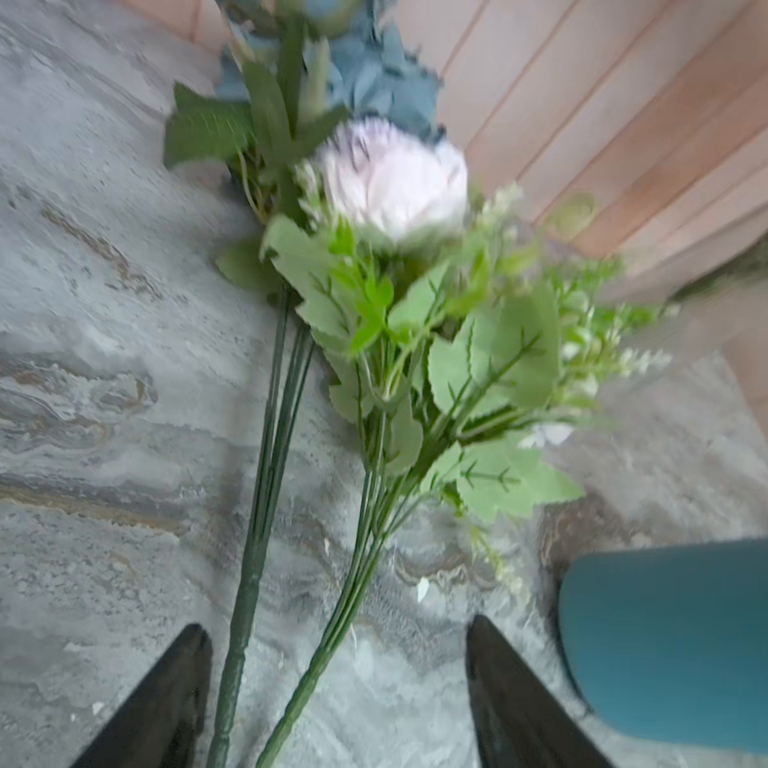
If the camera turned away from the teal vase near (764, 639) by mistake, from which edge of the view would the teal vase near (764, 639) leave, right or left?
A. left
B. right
B
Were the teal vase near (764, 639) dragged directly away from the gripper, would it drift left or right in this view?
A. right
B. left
A
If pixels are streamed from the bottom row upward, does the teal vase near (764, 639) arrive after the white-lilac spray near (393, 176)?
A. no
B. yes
A
